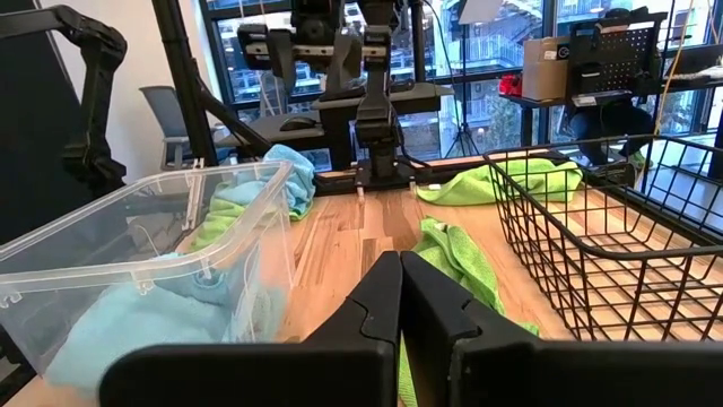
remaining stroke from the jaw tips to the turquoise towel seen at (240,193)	30.1 cm.
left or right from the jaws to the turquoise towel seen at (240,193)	Left.
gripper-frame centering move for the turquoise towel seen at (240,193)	Left by 15.9 cm; down by 8.2 cm.
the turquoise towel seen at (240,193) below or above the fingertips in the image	Above.
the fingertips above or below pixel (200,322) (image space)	Above.
